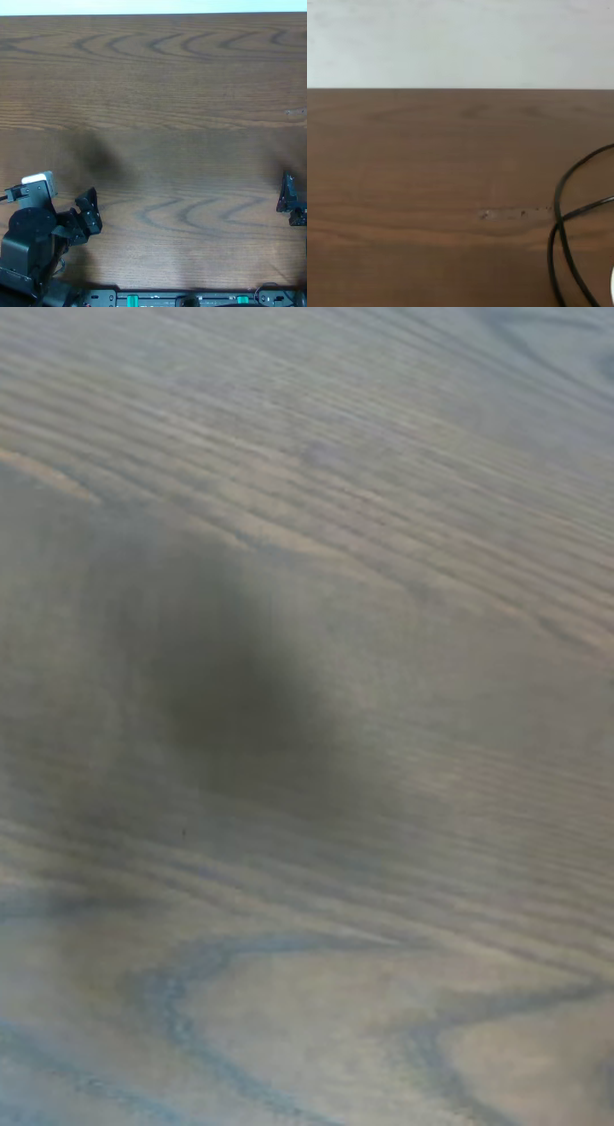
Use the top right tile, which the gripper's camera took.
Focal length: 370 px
The white wall @ column 446, row 5 sits 54.7 centimeters from the camera.
Taking depth into account, the white wall @ column 446, row 5 and the spot at column 544, row 264 are 40.5 centimeters apart.
Seen from the camera, the spot at column 479, row 135 lies at a depth of 48.6 centimeters.
The distance from the spot at column 467, row 97 to the spot at column 600, row 75 is 21.9 centimeters.
In terms of distance to the camera, between the spot at column 518, row 13 and the spot at column 584, row 214 the larger belongs to the spot at column 518, row 13.
The spot at column 544, row 264 has a depth from the camera of 30.7 centimeters.
Between the spot at column 348, row 306 and the spot at column 467, row 97, the one lying at greater depth is the spot at column 467, row 97.
